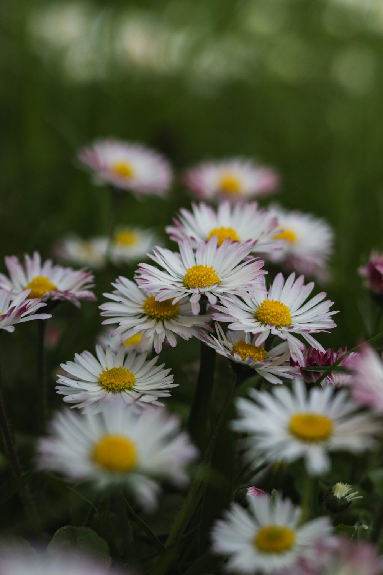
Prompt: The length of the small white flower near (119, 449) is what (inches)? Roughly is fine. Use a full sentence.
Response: At its longest, the small white flower near (119, 449) measures roughly 1 inch.

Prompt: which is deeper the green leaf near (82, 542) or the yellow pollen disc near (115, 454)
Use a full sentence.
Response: Of the green leaf near (82, 542) and the yellow pollen disc near (115, 454), the more distant from the viewpoint is the green leaf.

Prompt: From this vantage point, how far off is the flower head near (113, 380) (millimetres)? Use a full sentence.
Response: The flower head near (113, 380) is at a depth of 164 millimetres.

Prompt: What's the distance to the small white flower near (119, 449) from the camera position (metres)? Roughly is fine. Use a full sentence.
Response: Seen from the camera, the small white flower near (119, 449) lies at a depth of 0.13 metres.

